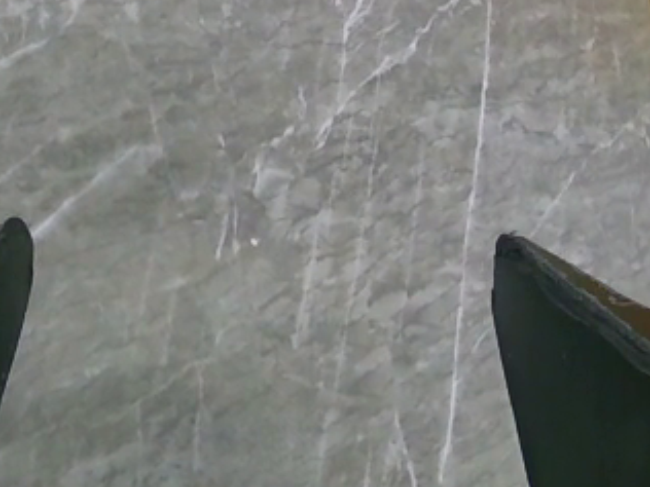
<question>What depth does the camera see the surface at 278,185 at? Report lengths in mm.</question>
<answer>About 437 mm.</answer>
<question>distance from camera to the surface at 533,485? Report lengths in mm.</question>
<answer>About 131 mm.</answer>
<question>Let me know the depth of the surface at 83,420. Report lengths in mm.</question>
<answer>About 376 mm.</answer>
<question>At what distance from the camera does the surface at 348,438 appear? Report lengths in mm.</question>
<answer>About 446 mm.</answer>
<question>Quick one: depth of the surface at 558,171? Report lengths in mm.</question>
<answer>About 546 mm.</answer>
